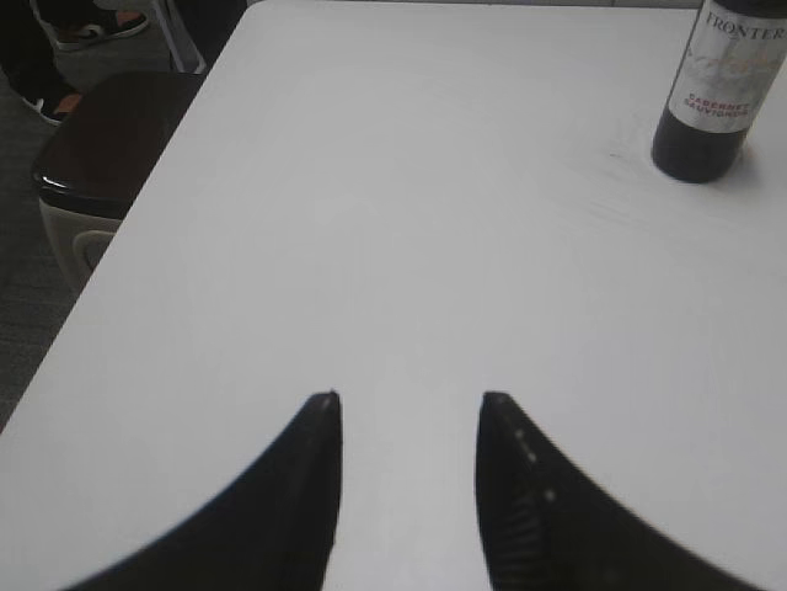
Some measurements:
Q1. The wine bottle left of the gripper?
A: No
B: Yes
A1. A

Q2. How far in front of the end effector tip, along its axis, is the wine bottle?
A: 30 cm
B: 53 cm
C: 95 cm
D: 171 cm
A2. A

